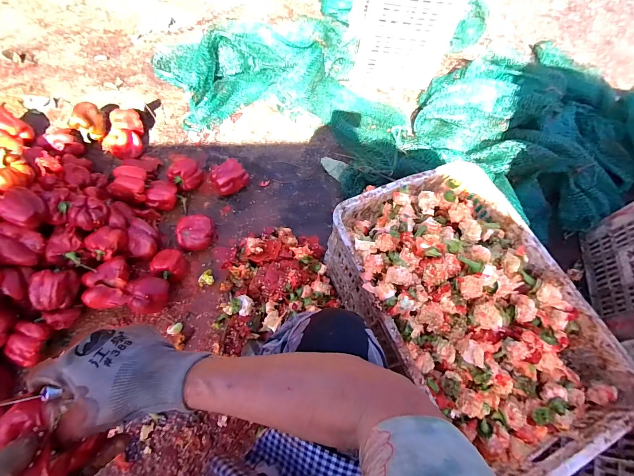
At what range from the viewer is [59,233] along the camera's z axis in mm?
564

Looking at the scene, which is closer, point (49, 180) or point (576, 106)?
point (49, 180)

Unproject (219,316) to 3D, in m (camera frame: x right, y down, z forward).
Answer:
(-0.206, 0.166, 0.674)

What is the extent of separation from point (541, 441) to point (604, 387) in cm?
13.1

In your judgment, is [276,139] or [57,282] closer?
[57,282]

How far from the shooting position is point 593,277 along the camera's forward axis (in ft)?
2.682

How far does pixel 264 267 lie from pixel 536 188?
29.84 inches

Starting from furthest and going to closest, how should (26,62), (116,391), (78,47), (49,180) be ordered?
(78,47)
(26,62)
(49,180)
(116,391)

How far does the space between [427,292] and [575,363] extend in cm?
31.1

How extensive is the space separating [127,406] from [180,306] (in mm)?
452

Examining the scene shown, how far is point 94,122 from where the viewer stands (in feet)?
2.434

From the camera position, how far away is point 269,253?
73.6cm

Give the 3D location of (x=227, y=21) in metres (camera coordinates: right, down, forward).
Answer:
(-0.288, -0.698, 1.033)

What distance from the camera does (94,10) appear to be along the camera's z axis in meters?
0.882

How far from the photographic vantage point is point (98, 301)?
0.578 meters

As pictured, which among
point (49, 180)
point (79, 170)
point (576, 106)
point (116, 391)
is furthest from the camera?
point (576, 106)

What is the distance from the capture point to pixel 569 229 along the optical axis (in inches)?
33.29

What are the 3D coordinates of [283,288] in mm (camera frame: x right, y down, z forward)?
(-73, 110, 700)

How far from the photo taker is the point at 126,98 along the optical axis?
87.0 cm

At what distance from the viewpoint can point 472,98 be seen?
0.944 meters

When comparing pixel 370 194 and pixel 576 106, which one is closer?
pixel 370 194

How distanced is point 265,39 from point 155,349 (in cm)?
96.3

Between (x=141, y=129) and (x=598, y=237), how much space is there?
3.974 feet
